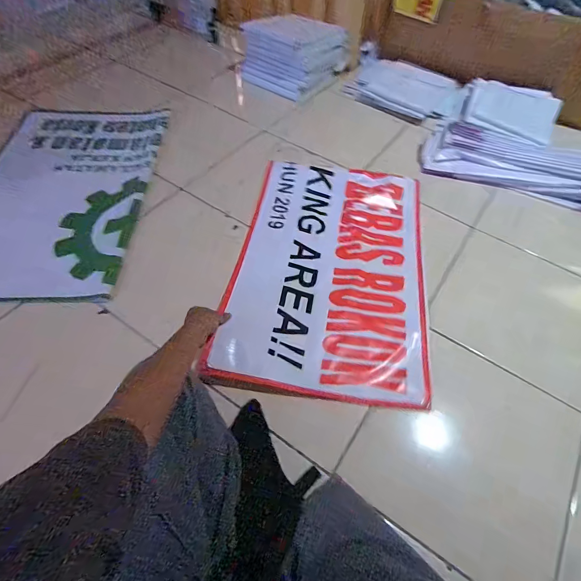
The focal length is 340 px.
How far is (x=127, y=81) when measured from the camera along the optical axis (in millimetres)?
1787

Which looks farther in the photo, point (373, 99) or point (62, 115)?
point (373, 99)

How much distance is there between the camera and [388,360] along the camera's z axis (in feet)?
2.488

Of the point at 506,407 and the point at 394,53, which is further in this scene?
the point at 394,53

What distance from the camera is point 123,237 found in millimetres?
1033

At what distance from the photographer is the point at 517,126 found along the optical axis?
109.3 cm

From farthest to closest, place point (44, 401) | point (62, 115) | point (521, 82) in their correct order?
point (521, 82)
point (62, 115)
point (44, 401)

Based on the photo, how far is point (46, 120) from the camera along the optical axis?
1.247m

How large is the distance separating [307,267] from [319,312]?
13.7cm

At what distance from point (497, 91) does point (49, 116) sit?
5.177 feet

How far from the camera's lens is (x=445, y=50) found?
57.79 inches

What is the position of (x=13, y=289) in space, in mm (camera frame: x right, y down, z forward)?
(-1003, 0, 1371)

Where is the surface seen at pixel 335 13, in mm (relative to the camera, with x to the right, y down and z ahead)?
(208, -1219, 1491)

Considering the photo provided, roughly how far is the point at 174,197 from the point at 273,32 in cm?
82.2

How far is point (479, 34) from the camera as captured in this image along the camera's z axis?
136.2cm

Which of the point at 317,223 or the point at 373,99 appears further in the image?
the point at 373,99

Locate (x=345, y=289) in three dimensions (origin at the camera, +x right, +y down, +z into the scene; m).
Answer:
(0.149, -0.001, 0.877)

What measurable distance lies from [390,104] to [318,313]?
3.811 feet

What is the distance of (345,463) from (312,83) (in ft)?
4.780

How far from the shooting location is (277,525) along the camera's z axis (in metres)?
0.555

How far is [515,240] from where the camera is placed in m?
0.993

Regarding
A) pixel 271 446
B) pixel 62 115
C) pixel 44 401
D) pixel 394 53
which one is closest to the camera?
pixel 271 446

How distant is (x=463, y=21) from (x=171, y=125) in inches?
50.02
